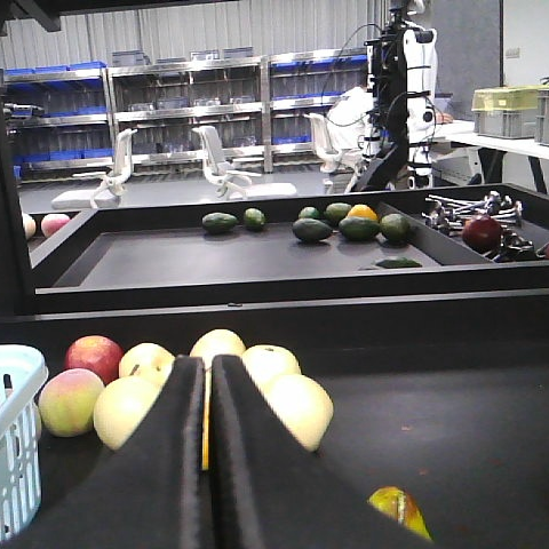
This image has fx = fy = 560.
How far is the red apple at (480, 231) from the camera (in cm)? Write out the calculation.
Real size ≈ 7.6 cm
Edge pixels: (468, 219), (495, 246)
Size in the image = √((495 - 468)² + (246 - 219)²) = 38 px
Distance = focal length × real size / size in the image = 560 × 7.6 / 38 = 112.0 cm
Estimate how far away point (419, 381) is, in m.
0.717
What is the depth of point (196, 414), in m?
0.091
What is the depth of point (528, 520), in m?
0.480
